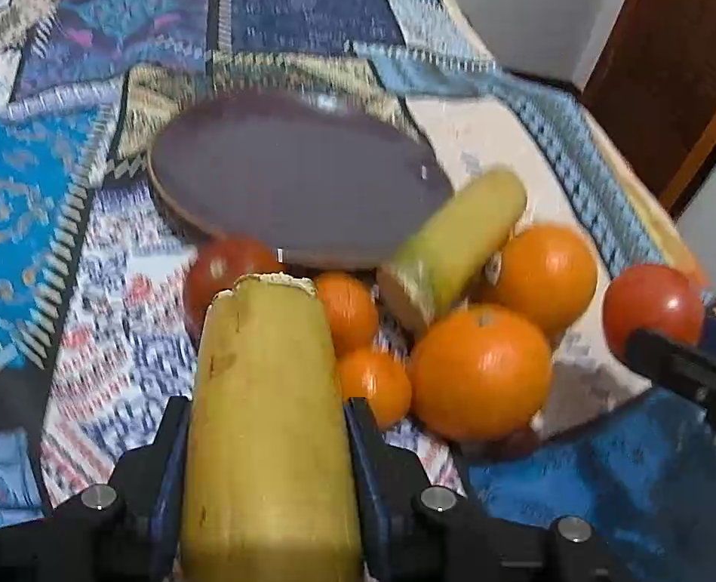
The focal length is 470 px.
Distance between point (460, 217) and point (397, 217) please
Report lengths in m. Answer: Roughly 0.060 metres.
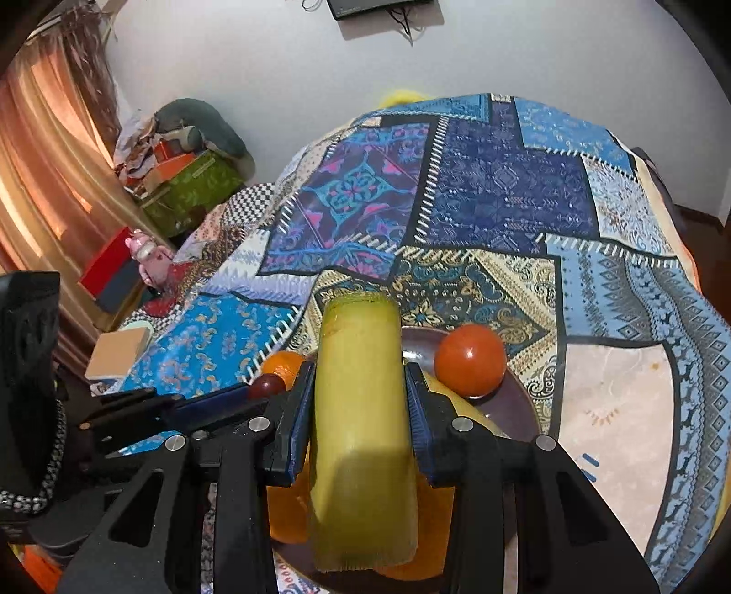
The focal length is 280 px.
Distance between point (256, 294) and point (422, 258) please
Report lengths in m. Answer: Roughly 0.200 metres.
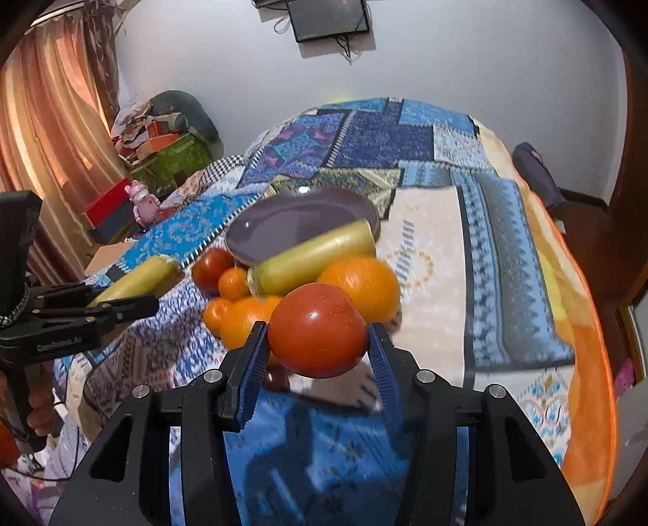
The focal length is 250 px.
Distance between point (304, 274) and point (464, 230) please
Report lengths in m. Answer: Roughly 0.172 metres.
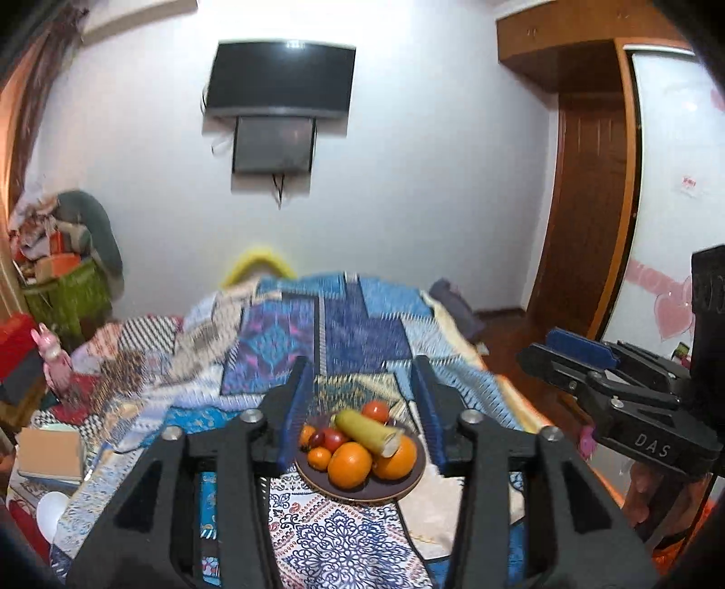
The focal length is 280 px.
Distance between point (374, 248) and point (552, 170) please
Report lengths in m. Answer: Roughly 1.668 metres.
